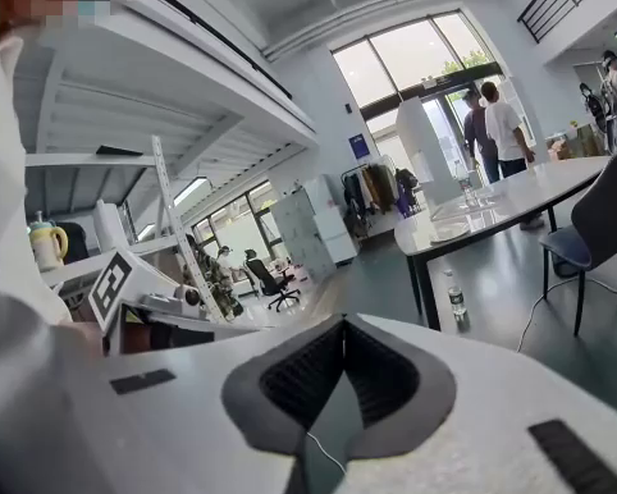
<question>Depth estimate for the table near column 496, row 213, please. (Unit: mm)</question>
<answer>Roughly 496 mm</answer>
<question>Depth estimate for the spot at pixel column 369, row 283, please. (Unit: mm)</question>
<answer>Roughly 2399 mm</answer>
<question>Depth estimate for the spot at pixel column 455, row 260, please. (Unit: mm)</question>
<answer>Roughly 1674 mm</answer>
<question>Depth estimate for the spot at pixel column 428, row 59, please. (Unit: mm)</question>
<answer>Roughly 2419 mm</answer>
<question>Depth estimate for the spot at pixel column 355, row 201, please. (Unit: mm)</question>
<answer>Roughly 3322 mm</answer>
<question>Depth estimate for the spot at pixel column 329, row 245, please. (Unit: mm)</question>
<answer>Roughly 3577 mm</answer>
